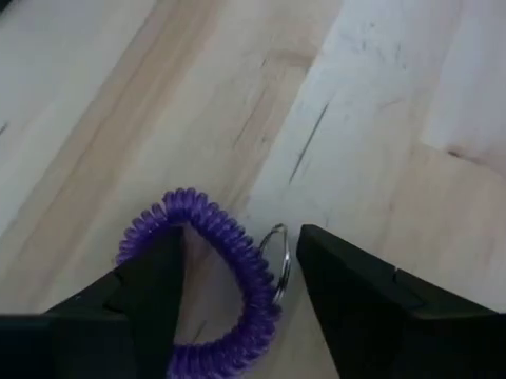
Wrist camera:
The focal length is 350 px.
Estimate depth: the purple coil seen at [198, 276]. A rough figure will do. Reply in plain English. Answer: Around 9 cm.
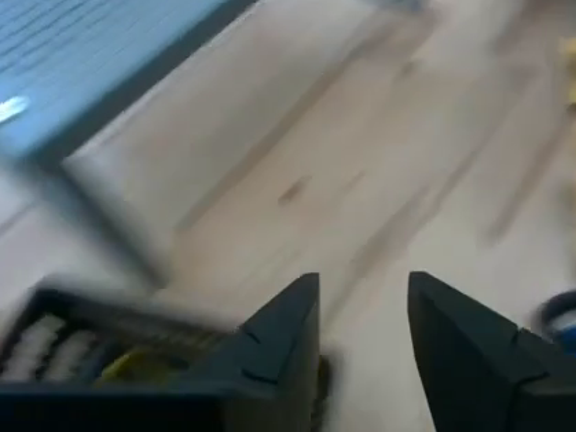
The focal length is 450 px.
Estimate depth: the black basket seen at [88, 351]. A rough figure will do. Reply in plain English. Answer: Around 23 cm.
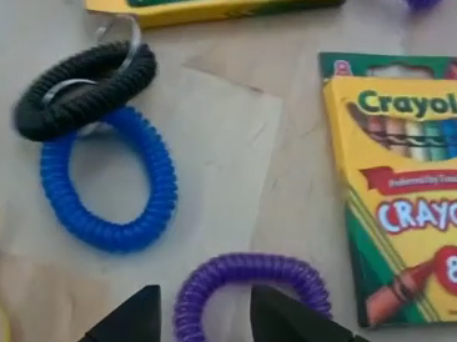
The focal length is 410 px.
Estimate depth: the crayon box seen at [436, 187]. A rough figure will do. Reply in plain English. Answer: Around 15 cm.
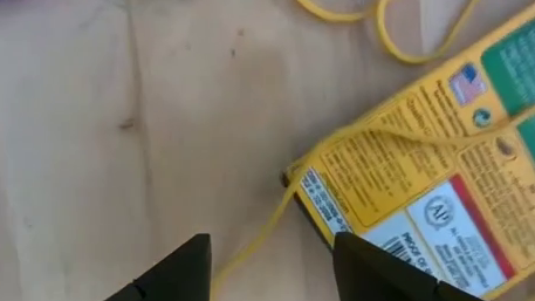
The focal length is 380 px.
Estimate depth: the crayon box seen at [458, 180]. A rough figure will do. Reply in plain English. Answer: Around 11 cm.
